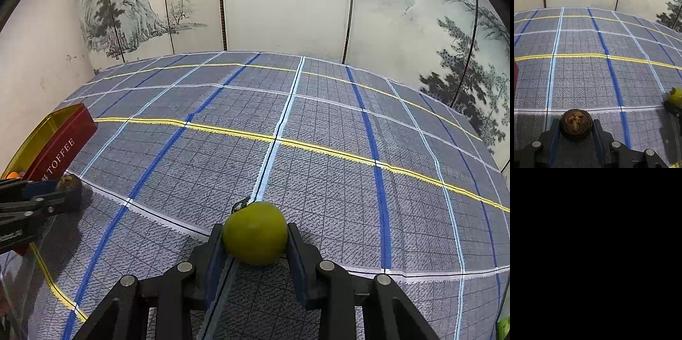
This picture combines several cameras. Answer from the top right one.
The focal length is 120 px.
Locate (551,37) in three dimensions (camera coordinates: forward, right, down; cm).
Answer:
(24.2, -10.5, -11.2)

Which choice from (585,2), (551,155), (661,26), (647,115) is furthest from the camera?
(585,2)

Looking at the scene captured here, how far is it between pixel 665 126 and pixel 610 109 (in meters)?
0.103

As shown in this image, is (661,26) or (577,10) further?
(661,26)

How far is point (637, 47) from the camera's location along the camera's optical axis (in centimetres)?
28.0

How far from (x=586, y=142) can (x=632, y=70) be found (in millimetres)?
159

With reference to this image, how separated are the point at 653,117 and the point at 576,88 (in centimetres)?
13.2

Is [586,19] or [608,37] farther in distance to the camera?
[586,19]

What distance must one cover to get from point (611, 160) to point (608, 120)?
0.086 m

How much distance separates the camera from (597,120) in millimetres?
112

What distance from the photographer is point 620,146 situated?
0.075m

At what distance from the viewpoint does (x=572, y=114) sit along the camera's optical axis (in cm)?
10.8

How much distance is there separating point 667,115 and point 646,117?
2.05 inches

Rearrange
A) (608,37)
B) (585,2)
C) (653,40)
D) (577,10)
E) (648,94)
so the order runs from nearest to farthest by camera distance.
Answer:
(648,94)
(608,37)
(653,40)
(577,10)
(585,2)

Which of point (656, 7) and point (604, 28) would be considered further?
point (656, 7)

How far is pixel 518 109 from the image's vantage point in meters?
0.130

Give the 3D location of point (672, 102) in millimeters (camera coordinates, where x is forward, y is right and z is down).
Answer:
(170, 131, 28)

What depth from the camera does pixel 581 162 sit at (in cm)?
11.1

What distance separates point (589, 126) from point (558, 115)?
5.5cm

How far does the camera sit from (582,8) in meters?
0.410

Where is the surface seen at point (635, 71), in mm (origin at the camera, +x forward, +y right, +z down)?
(222, 76, -25)

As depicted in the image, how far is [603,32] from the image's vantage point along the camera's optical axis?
0.294 metres

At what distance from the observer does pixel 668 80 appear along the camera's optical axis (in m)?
0.234
